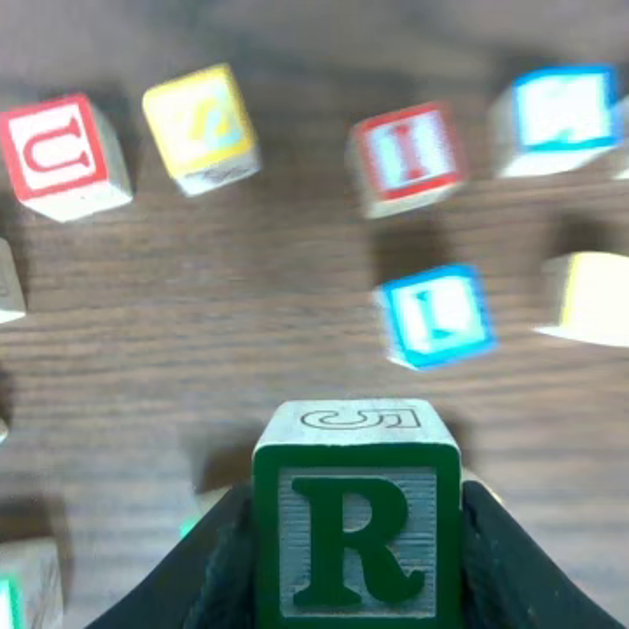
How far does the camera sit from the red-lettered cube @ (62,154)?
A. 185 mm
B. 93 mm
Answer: A. 185 mm
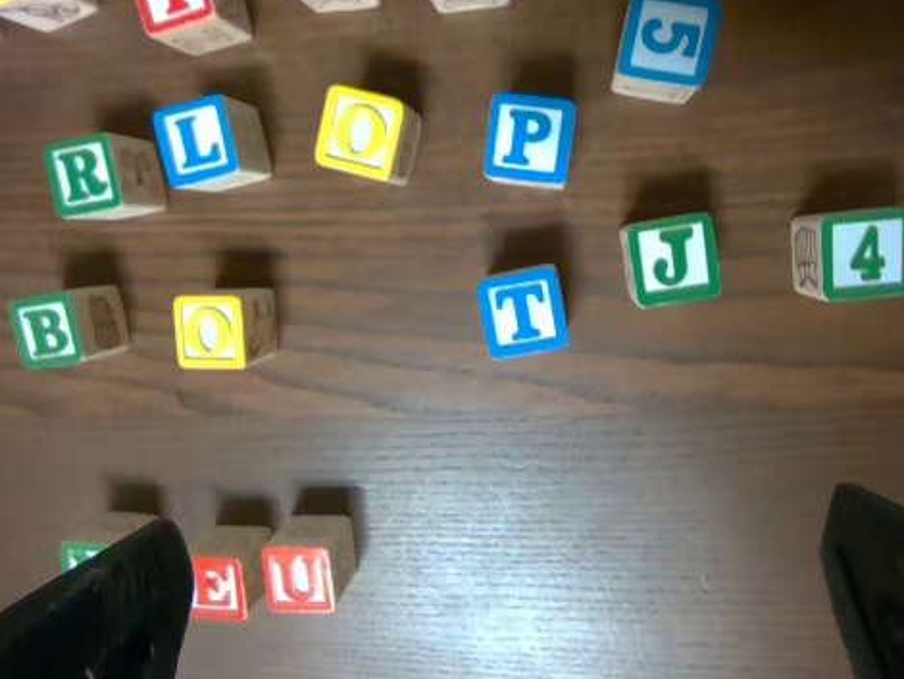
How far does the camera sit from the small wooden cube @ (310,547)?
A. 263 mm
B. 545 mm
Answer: A. 263 mm
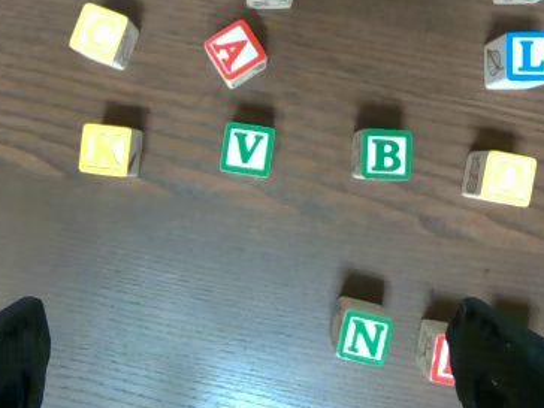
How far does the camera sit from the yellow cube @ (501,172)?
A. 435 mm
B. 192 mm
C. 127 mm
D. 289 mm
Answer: D. 289 mm
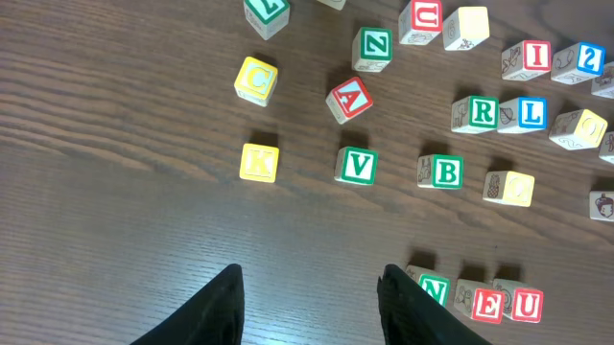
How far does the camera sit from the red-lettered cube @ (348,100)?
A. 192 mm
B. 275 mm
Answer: B. 275 mm
